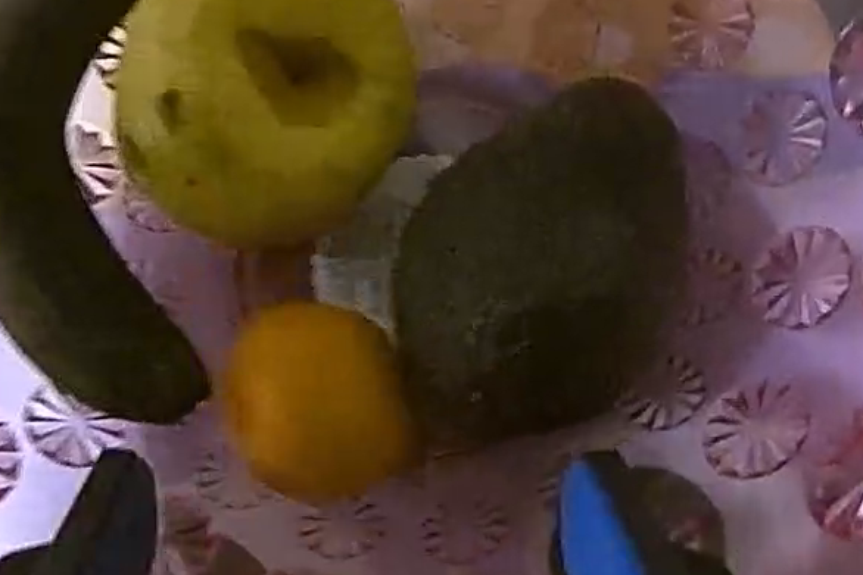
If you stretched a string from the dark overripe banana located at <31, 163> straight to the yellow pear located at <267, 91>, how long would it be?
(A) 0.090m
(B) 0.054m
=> B
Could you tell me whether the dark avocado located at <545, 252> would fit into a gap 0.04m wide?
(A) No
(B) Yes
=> A
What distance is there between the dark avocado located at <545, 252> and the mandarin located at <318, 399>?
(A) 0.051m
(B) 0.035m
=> A
